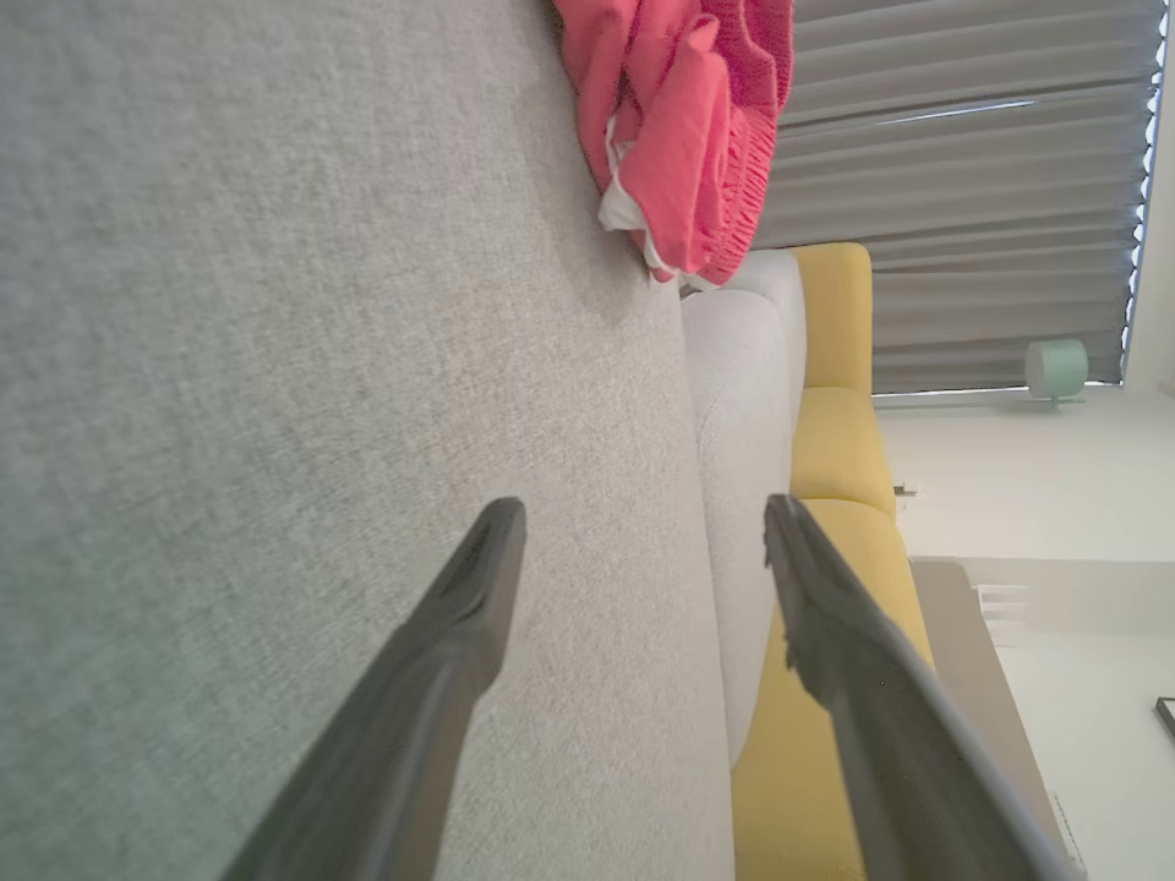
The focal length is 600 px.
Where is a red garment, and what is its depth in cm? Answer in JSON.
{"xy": [676, 63], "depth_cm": 18.9}
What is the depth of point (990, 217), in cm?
326.4
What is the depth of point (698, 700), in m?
0.377
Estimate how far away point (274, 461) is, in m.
0.110
